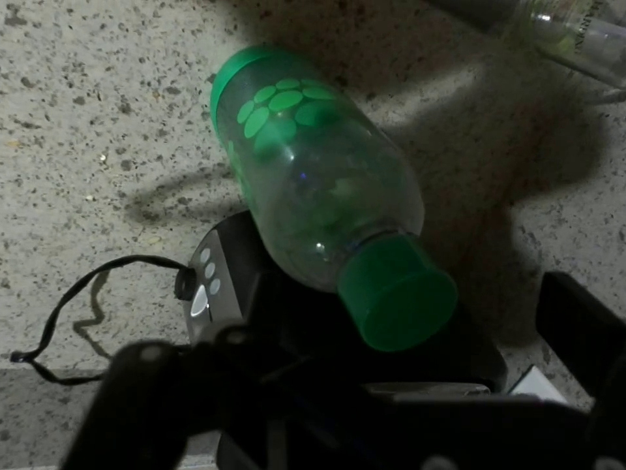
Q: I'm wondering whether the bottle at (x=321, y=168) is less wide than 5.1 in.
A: yes
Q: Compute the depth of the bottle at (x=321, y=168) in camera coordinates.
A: Around 21.1 cm.
